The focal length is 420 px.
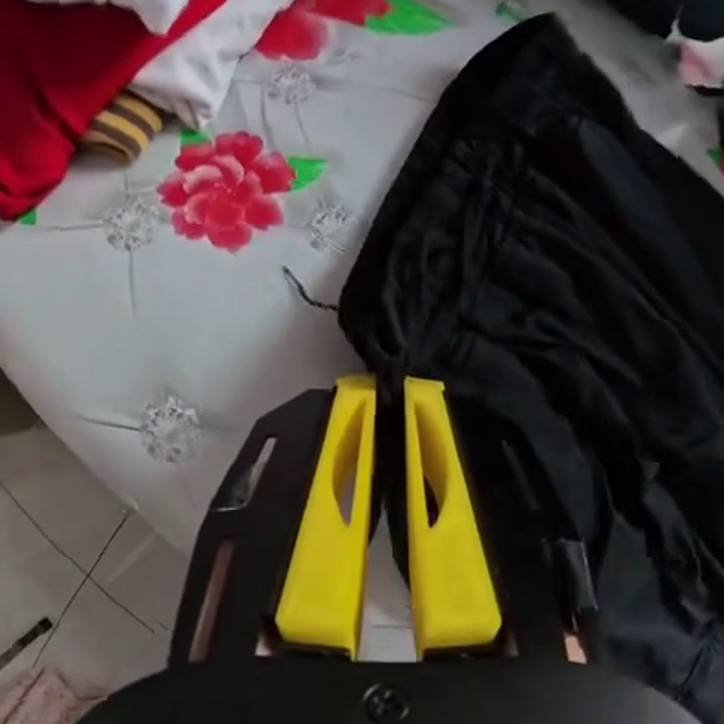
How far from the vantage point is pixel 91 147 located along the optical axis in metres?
0.216

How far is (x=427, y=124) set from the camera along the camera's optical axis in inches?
10.21

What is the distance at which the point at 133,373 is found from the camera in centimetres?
21.3

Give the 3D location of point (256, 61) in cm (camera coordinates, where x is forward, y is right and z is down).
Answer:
(25.3, -8.0, -21.6)

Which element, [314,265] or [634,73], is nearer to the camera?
[314,265]

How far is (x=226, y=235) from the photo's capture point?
0.233m

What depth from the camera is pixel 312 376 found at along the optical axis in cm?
22.9

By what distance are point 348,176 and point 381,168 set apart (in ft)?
0.074

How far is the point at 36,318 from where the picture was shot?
0.210m

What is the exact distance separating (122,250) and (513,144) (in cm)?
26.5

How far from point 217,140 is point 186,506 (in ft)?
0.731

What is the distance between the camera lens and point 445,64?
0.898 feet

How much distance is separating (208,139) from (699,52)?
0.619 meters

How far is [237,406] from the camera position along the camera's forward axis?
219 mm

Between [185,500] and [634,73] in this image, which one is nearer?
[185,500]

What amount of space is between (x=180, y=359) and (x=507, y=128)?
26.3 centimetres

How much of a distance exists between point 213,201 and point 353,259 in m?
0.093

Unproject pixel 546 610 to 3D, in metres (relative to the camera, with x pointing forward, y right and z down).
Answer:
(0.058, 0.030, 0.042)

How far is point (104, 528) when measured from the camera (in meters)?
0.930

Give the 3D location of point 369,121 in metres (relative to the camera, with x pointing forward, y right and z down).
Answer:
(0.258, 0.002, -0.164)
